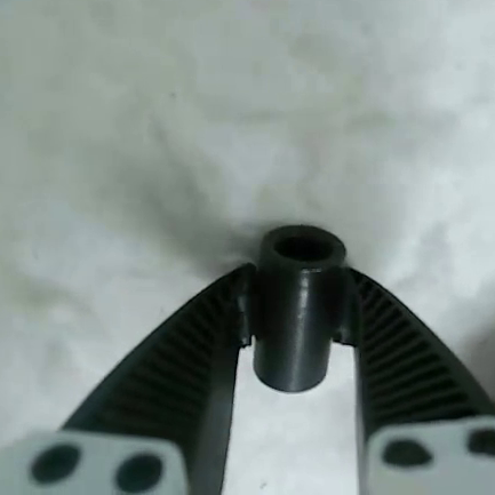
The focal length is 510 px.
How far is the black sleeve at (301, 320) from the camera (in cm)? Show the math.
Actual size ~ 4.3 cm
Edge pixels: (301, 225), (301, 391)
Size in pixels = 391 - 225 = 166 px
Depth = focal length * actual size / size in pixels = 510 * 4.3 / 166 = 13.2 cm
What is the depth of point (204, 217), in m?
0.136
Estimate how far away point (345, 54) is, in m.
0.117
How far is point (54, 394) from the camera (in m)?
0.164
